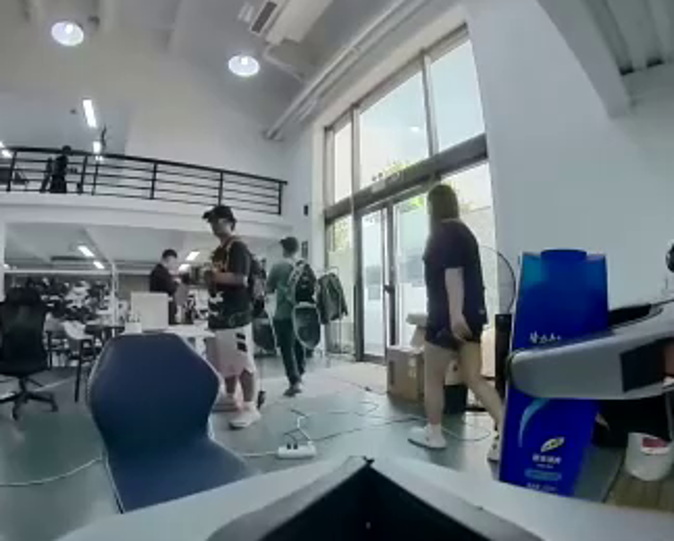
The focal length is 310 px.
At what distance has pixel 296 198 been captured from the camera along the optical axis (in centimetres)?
605.5

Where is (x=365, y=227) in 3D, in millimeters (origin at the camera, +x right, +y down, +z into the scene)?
(424, -659, 4801)

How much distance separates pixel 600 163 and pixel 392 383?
8.760 ft

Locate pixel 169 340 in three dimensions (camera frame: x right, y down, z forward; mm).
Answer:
(-608, 239, 1053)

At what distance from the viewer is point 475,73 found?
10.810 feet

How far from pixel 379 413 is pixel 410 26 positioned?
4.765 m

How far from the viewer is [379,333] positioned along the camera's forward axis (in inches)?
174.48

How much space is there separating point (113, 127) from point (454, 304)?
6.579 m

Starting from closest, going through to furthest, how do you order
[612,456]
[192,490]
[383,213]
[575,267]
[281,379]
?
[575,267] < [192,490] < [612,456] < [281,379] < [383,213]

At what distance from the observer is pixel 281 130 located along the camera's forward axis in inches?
241.45

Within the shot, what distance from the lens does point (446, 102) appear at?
365.2 cm

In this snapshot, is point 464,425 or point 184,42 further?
point 184,42

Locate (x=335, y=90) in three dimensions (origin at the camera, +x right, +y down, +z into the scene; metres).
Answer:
(-0.050, -3.047, 5.035)

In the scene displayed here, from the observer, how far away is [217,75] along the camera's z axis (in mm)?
5780

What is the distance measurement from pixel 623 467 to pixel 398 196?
375.4 cm

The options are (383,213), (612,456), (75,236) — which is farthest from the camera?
(75,236)

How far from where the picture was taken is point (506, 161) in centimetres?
262.2

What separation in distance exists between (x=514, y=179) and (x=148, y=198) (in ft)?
17.863

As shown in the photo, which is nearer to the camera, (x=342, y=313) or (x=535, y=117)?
(x=535, y=117)

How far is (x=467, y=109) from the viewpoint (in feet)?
11.114

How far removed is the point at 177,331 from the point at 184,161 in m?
4.588

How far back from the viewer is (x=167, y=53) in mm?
5214
